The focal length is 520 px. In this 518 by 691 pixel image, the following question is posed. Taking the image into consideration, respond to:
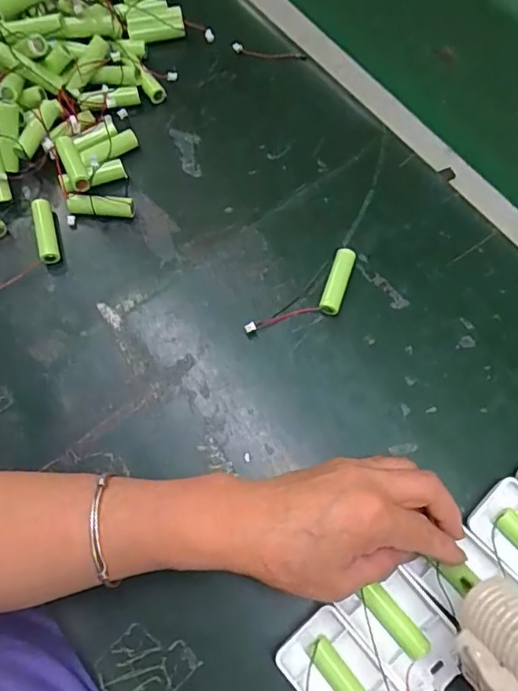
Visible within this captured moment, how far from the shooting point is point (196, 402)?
357 millimetres

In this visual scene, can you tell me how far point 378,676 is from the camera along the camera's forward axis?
0.971 ft

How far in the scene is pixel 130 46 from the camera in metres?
0.471

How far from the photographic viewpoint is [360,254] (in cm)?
39.7

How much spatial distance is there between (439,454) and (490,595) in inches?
4.05

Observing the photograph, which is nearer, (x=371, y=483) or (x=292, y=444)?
(x=371, y=483)

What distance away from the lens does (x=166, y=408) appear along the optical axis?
1.170ft

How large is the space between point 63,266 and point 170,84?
0.614 feet

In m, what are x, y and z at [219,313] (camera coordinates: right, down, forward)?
(-0.028, -0.023, 0.381)

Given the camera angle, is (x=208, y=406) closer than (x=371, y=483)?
No

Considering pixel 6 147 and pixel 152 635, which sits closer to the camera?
pixel 152 635

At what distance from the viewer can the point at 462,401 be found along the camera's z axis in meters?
0.359

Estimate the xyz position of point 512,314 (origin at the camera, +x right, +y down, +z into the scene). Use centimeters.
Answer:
(18.5, -2.3, 38.2)

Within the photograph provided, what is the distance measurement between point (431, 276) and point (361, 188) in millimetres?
91

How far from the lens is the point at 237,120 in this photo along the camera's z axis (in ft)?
1.484

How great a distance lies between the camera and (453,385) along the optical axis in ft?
1.192

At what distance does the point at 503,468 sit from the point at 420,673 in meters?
0.136

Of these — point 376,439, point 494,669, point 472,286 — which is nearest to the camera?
point 494,669

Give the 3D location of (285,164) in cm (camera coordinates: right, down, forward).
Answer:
(2.2, -14.8, 43.4)

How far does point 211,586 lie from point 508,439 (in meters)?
0.217

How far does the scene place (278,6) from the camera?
0.546 meters

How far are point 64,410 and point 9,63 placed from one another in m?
0.277

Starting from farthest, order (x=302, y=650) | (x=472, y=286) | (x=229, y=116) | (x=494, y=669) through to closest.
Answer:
(x=229, y=116) → (x=472, y=286) → (x=302, y=650) → (x=494, y=669)
